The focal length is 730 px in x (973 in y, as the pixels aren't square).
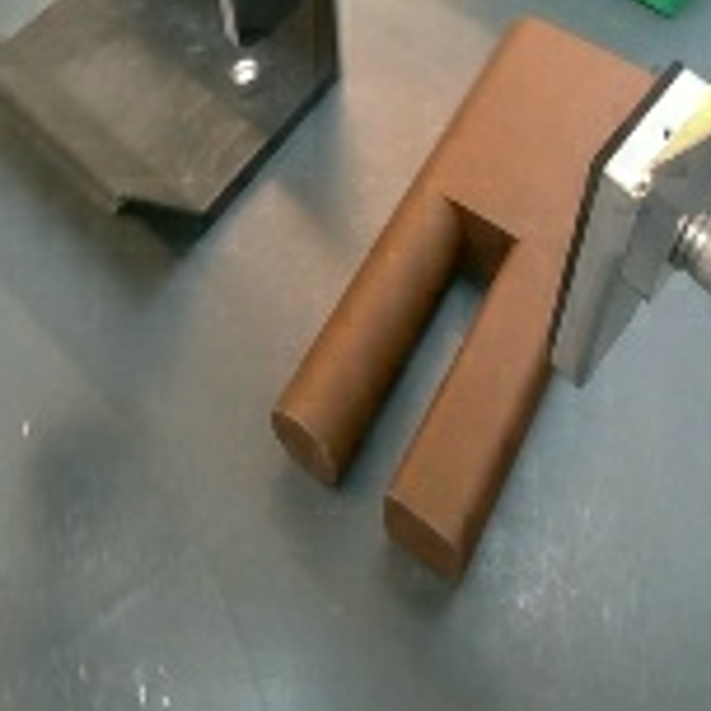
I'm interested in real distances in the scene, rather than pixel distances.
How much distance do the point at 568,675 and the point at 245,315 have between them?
12.9 centimetres

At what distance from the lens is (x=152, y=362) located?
0.241m

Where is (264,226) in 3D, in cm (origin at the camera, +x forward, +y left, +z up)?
(26.1, 3.3, 3.5)

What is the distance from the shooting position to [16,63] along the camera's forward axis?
0.922 ft

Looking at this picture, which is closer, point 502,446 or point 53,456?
point 502,446

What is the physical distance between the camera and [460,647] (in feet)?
0.650

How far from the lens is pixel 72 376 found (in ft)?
0.789

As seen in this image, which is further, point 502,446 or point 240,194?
point 240,194

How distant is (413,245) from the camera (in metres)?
0.226

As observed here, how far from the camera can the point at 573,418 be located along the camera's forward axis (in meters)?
0.224

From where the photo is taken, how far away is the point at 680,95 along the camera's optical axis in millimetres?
104

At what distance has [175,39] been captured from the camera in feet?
0.967

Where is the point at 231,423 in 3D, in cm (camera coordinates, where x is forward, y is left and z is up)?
(23.0, 3.8, -1.6)

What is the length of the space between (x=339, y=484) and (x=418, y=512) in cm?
3.7

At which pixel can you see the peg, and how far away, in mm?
(535,142), 238 mm

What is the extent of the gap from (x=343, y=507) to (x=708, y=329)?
12.5cm

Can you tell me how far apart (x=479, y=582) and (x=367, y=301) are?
0.068 m

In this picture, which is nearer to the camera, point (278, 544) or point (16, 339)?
point (278, 544)
